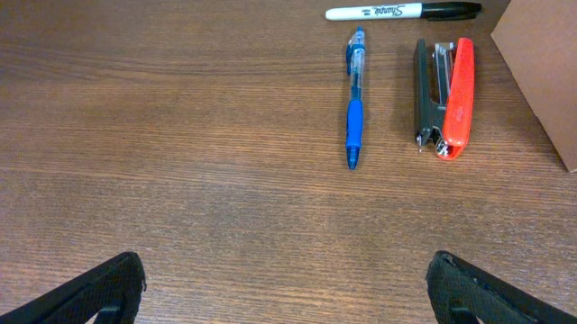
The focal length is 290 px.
(1) Could you tell me the side and height adjustment to line the gripper up with the blue pen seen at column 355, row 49?
Solution: Translate 2.2in right and 2.0in up.
(2) left or right to line up w/ the orange-and-black stapler?
Solution: Right, I think.
(3) What distance is the blue pen from the camera at?
Solution: About 9.9in from the camera.
(4) Gripper vs the orange-and-black stapler in the camera picture: move up or move down to point straight at it?
Solution: The answer is up.
(5) tcp to the orange-and-black stapler along the approach axis, how far
Solution: 5.9in in the pointing direction.
